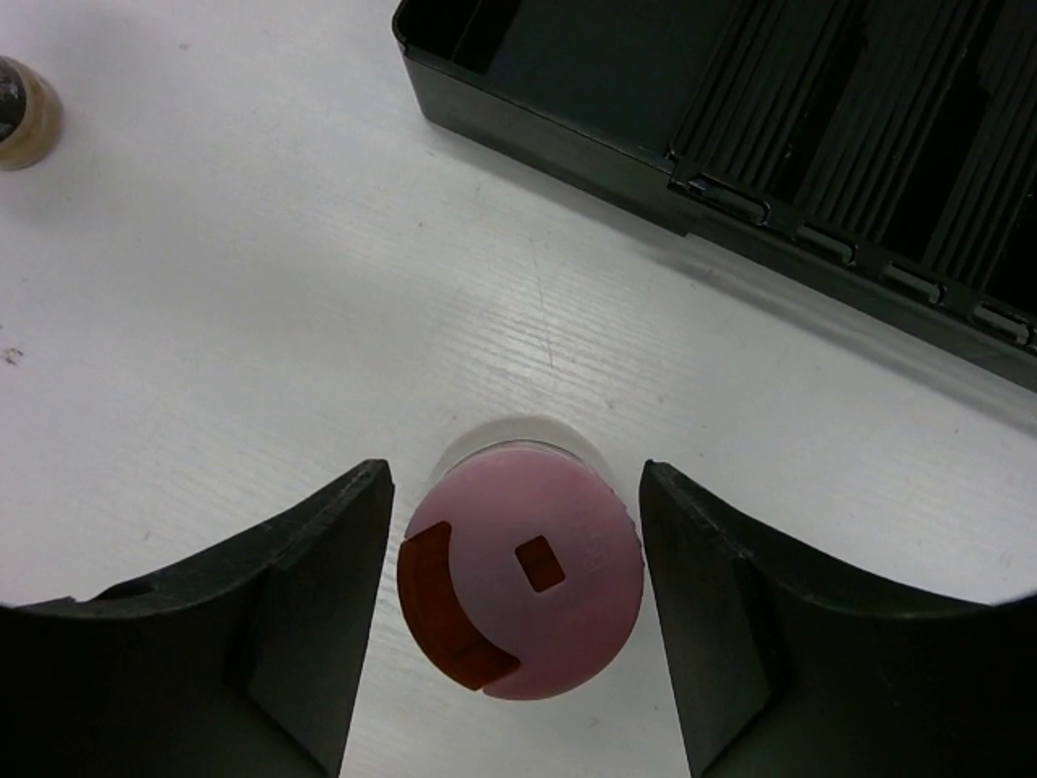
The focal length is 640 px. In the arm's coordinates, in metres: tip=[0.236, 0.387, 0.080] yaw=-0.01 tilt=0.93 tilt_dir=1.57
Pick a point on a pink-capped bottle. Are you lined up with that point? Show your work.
Pink-capped bottle: pixel (519, 584)
Where the gripper would land if it went straight down: (513, 475)
Gap right in the image ≈ 0.002 m
Gap up in the image ≈ -0.019 m
Image right, in the arm's axes = (cos(yaw), sin(yaw)) = (cos(-0.01), sin(-0.01)) = (1.000, -0.010)
Image up, in the arm's axes = (-sin(yaw), cos(yaw)) = (0.010, 1.000)
Move = gap right × image right + gap up × image up = 0.002 × (1.000, -0.010) + (-0.019) × (0.010, 1.000) = (0.002, -0.019) m
New position = tip + move = (0.236, 0.387) + (0.002, -0.019) = (0.238, 0.368) m
Distance to move = √(0.002² + (-0.019)²) = 0.019 m
Lined up (within 0.02 m)? 0.019 < 0.02, so yes
